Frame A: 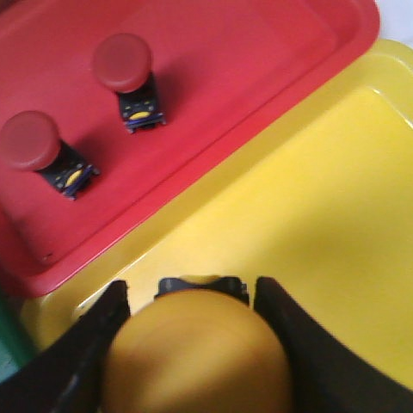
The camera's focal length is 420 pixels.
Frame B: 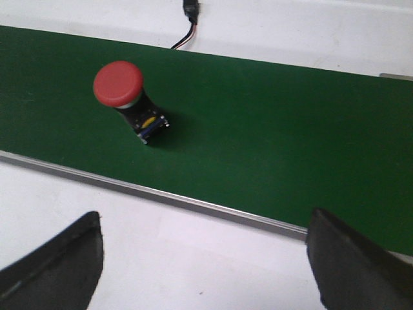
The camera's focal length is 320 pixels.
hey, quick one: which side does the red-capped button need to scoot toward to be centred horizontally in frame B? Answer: right
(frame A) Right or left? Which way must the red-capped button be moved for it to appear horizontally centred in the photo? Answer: right
